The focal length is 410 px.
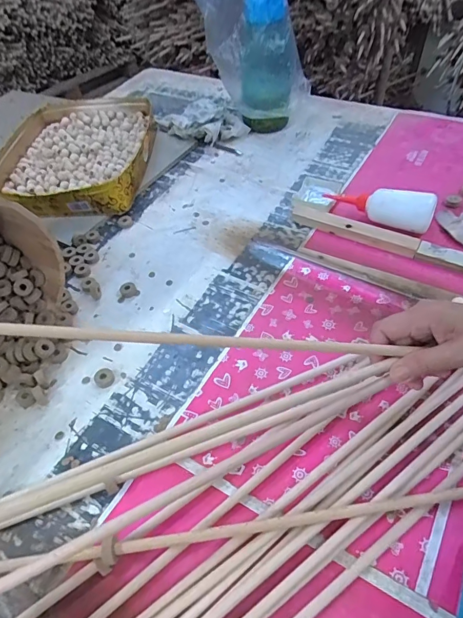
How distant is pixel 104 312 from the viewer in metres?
0.621

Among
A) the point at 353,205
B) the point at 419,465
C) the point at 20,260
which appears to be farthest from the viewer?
the point at 353,205

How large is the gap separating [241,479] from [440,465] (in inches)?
8.31

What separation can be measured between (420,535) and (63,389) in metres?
0.444

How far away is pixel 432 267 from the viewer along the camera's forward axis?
61.8 centimetres

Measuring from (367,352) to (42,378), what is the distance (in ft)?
1.310

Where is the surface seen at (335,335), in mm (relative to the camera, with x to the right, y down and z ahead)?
(141, 36, 563)

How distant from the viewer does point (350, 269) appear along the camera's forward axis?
2.087 ft

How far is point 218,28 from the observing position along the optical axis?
0.796 m

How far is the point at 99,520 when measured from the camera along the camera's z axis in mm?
427

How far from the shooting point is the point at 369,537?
397mm

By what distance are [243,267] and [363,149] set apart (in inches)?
16.02

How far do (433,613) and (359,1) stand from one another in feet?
4.715

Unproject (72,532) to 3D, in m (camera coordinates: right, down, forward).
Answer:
(-0.167, 0.233, 0.420)

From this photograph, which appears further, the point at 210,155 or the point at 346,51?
the point at 346,51

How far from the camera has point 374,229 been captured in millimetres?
664

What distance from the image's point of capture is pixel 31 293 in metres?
0.590

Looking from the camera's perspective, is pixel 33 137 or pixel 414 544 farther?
pixel 33 137

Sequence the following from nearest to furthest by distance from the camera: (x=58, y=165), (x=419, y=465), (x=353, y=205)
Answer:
1. (x=419, y=465)
2. (x=353, y=205)
3. (x=58, y=165)

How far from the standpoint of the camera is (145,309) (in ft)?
2.040

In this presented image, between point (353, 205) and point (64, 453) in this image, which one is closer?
point (64, 453)

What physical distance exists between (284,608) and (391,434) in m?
0.207

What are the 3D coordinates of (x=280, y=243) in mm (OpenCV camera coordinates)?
(81, -108, 691)
